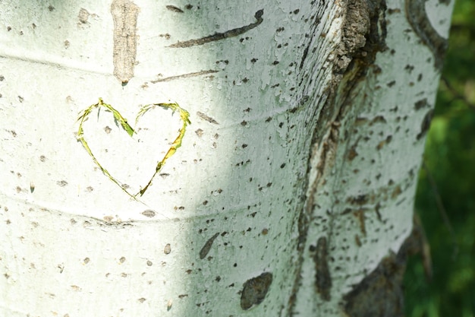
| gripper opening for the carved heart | 9.5 centimeters |
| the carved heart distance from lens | 77.2 centimeters |
